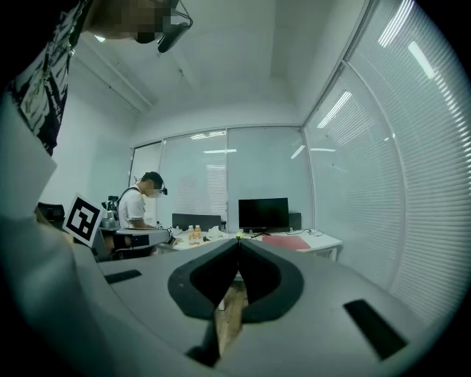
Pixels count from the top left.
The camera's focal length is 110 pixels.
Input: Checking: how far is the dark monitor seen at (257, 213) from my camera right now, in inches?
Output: 53.4 inches
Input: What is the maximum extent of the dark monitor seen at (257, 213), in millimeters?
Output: 612 millimeters
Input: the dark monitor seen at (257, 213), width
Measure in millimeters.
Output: 370 millimeters
